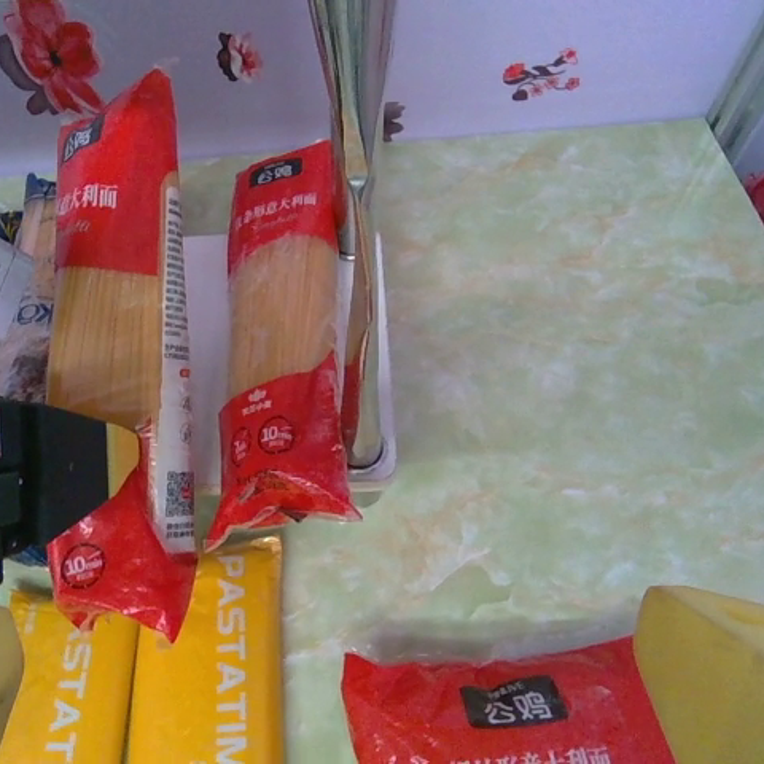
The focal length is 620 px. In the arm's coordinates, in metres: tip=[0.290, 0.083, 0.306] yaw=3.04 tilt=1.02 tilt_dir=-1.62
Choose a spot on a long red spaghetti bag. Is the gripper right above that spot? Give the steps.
Long red spaghetti bag: pixel (282, 449)
Spot straight below the gripper: (370, 736)
Error right in the picture ≈ -0.033 m
Error up in the picture ≈ 0.120 m
Picture right, in the arm's axes = (cos(yaw), sin(yaw)) = (cos(3.04), sin(3.04)) = (-0.995, 0.101)
Picture up, in the arm's axes = (-sin(yaw), cos(yaw)) = (-0.101, -0.995)
Move = error right × picture right + error up × picture up = -0.033 × (-0.995, 0.101) + 0.120 × (-0.101, -0.995) = (0.021, -0.123) m
New position = tip + move = (0.290, 0.083) + (0.021, -0.123) = (0.311, -0.040) m
Length of the move = √(0.021² + (-0.123)²) = 0.125 m
Lined up (within 0.02 m)? 0.125 ≥ 0.02, so no
